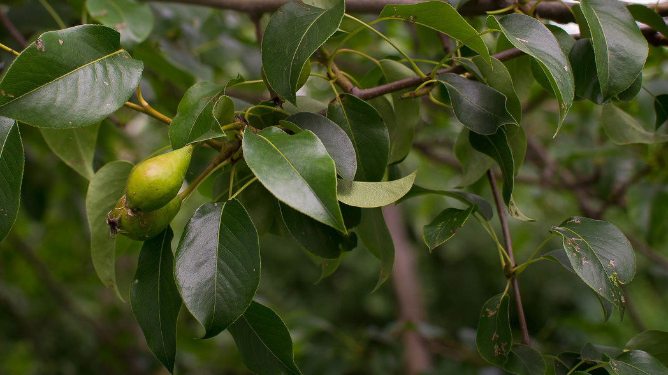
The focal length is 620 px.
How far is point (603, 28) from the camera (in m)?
0.28
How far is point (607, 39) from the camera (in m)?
0.28
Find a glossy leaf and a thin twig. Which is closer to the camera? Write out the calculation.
Glossy leaf: at (68, 78), depth ≈ 26.8 cm
Thin twig: at (510, 256), depth ≈ 32.0 cm
Compare the depths: 26.8 < 32.0
Closer to the camera: glossy leaf
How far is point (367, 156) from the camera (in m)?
0.31
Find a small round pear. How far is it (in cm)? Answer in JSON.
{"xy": [157, 180], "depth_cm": 25.7}
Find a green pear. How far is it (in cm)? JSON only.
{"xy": [141, 219], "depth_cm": 26.6}
